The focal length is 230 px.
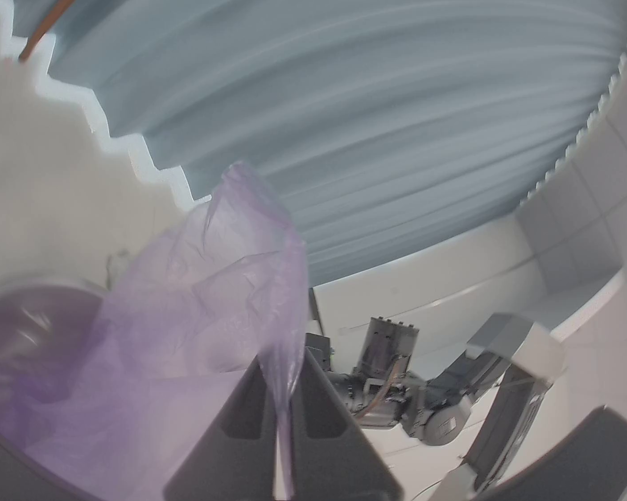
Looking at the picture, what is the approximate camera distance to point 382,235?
1749 millimetres

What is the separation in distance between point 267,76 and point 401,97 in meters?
0.43

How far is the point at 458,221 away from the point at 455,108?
1530 mm

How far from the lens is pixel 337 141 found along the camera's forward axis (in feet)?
2.34

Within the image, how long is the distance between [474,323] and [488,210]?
1189mm

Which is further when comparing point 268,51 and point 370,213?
point 370,213

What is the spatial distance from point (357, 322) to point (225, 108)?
99.35 inches

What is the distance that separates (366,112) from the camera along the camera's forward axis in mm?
675

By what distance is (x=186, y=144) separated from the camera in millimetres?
551

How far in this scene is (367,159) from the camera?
87.1 cm

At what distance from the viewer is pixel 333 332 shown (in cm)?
261.5

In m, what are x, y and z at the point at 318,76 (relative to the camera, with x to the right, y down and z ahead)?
(0.026, -0.445, 0.502)

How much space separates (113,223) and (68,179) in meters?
0.15

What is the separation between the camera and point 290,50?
45.4cm

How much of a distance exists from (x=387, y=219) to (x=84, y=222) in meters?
1.50

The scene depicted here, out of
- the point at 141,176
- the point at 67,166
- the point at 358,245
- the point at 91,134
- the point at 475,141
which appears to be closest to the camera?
the point at 67,166

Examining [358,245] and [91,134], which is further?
[358,245]

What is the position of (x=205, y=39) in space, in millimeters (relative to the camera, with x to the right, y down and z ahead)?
(-219, -456, 341)

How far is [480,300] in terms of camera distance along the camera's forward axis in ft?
7.46

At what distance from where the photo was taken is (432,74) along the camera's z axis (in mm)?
577

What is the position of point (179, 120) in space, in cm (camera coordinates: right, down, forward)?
(-37.1, -36.6, 52.0)

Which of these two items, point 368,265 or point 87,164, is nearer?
point 87,164

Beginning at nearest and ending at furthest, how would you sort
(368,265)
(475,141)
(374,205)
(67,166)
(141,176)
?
(67,166) < (141,176) < (475,141) < (374,205) < (368,265)
